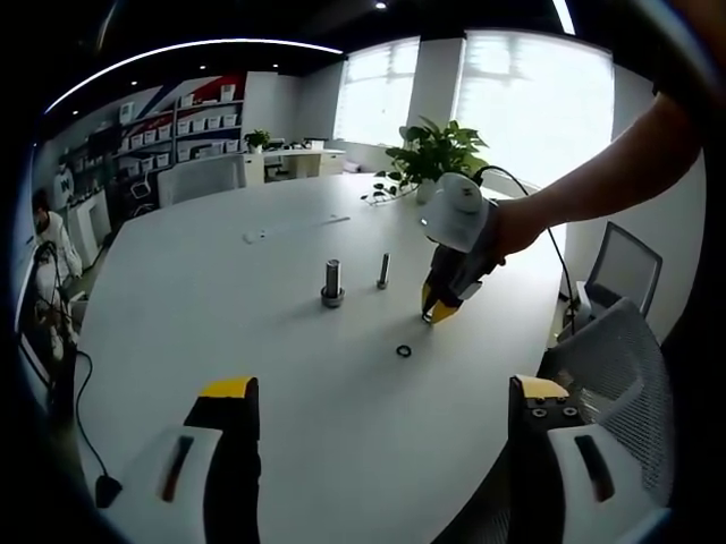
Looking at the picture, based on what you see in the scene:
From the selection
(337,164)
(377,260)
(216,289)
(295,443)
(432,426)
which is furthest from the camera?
(337,164)

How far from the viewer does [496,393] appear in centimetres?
24.8

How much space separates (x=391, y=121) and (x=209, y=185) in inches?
116.38

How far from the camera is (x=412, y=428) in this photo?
0.207 meters

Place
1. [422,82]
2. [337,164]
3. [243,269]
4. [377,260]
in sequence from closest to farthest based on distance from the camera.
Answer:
[243,269] → [377,260] → [422,82] → [337,164]

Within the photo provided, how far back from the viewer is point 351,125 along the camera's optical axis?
351.9 cm

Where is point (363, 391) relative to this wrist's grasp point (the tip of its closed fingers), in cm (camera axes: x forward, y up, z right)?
(12.4, -6.7, -1.9)

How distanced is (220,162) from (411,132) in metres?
0.865

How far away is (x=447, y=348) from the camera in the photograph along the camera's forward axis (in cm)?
30.9

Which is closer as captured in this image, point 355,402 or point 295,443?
point 295,443

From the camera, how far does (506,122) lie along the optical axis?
73.85 inches

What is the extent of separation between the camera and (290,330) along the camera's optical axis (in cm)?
29.8

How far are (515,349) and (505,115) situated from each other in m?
2.626

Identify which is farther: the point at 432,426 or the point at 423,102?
the point at 423,102

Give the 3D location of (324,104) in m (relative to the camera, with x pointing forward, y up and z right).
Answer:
(3.751, 3.365, -1.036)

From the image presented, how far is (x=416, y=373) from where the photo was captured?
26.9 cm

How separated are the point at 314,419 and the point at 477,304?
1.071ft

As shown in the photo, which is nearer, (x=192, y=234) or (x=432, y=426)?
(x=432, y=426)

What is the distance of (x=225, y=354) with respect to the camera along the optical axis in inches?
9.53

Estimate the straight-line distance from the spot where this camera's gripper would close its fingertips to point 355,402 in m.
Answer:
0.136

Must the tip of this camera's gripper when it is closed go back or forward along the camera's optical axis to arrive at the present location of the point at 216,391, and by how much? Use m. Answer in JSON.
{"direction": "back", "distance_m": 0.037}

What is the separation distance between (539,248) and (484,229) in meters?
0.701

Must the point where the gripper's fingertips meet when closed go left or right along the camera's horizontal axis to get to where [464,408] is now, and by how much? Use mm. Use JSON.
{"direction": "right", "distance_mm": 95}

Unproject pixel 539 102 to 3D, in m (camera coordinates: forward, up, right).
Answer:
(1.512, 1.746, 1.619)

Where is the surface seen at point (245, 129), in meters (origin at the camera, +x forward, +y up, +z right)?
(3.664, 2.982, -2.686)

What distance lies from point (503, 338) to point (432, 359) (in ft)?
0.445

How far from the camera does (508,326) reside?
359mm
